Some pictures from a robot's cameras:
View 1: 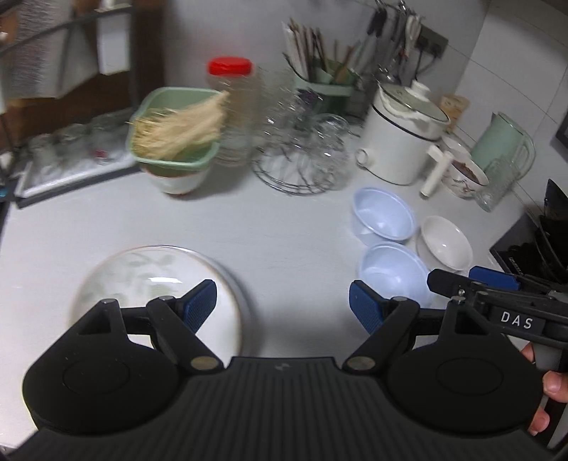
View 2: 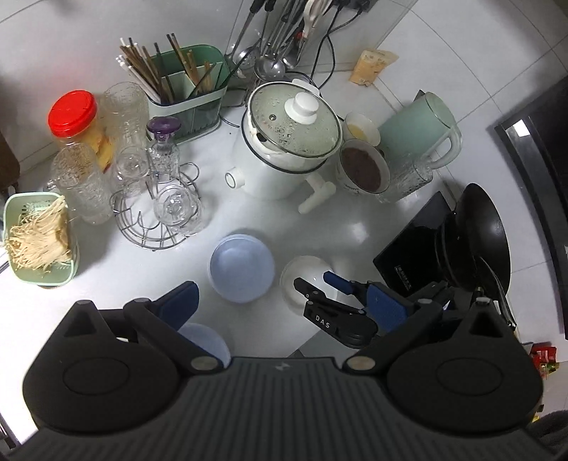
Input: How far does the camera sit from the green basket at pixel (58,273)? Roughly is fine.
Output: 284 mm
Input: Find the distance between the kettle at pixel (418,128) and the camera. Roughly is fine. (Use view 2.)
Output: 597 mm
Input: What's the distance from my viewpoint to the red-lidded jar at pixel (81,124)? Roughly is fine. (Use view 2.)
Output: 304 mm
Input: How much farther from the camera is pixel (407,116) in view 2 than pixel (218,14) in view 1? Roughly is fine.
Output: 223 mm
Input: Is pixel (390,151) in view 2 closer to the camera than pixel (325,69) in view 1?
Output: No
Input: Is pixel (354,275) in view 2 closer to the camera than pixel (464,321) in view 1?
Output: No
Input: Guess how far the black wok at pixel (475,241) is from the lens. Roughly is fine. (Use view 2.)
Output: 649 mm
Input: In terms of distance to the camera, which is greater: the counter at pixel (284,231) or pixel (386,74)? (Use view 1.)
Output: Pixel (386,74)
